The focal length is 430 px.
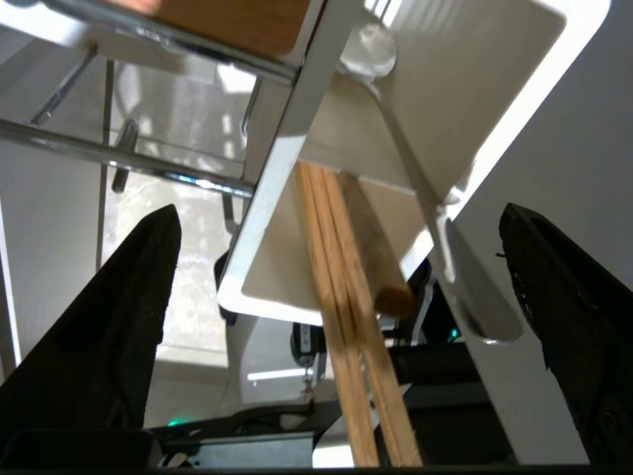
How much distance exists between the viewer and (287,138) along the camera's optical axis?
0.451ft

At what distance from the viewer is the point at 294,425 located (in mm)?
389

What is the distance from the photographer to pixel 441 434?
1.308 feet

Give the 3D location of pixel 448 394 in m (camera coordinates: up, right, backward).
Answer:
(-0.158, 0.132, -0.433)

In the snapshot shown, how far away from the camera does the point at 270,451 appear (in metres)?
0.377

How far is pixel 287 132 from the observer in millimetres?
137

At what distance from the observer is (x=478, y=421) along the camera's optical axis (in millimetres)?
408

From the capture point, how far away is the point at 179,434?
0.391m

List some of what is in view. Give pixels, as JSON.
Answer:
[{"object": "silver fork", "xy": [469, 290]}, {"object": "wooden strip", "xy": [229, 20]}, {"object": "wooden chopsticks", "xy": [340, 310]}]

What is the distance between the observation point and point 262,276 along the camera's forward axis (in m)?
0.183

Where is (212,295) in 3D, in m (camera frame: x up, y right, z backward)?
(-0.133, -0.243, -0.988)
